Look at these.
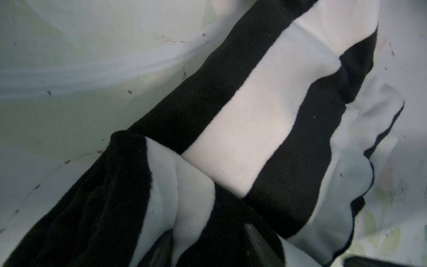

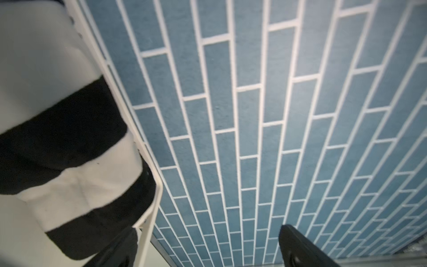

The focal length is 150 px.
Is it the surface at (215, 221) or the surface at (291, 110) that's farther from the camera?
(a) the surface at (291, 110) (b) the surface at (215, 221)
(b) the surface at (215, 221)
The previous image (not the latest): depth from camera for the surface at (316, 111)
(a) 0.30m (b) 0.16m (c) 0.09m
(b) 0.16m
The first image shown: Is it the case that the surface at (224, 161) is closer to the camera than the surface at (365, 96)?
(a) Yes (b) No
(a) Yes
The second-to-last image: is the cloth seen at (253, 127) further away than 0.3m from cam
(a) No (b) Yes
(a) No
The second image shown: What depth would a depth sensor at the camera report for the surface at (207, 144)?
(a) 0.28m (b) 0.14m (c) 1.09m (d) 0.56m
(a) 0.28m
